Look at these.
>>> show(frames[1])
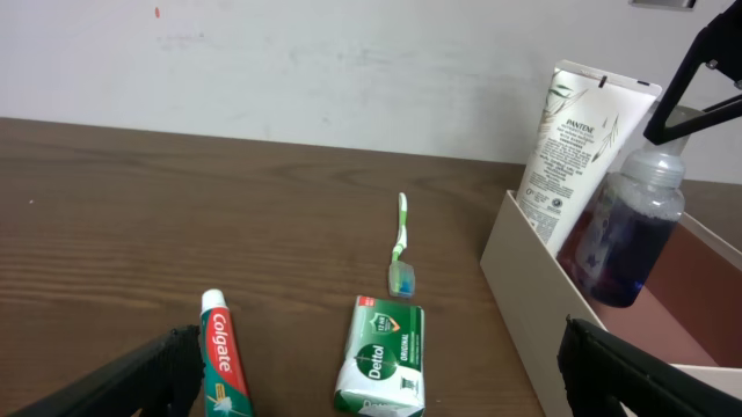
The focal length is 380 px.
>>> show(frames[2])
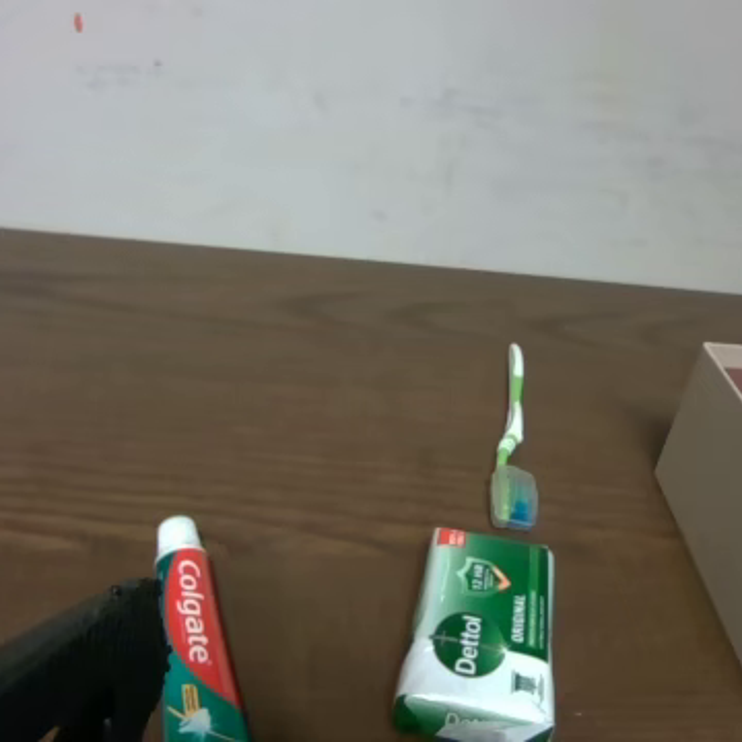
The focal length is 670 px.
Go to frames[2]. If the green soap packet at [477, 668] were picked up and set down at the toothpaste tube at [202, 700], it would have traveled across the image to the left.
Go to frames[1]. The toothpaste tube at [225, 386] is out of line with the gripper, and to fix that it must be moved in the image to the right.
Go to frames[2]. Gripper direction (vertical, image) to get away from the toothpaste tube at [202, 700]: up.
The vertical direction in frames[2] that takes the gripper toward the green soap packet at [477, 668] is down.
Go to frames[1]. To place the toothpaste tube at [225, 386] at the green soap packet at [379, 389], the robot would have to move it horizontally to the right in the image.
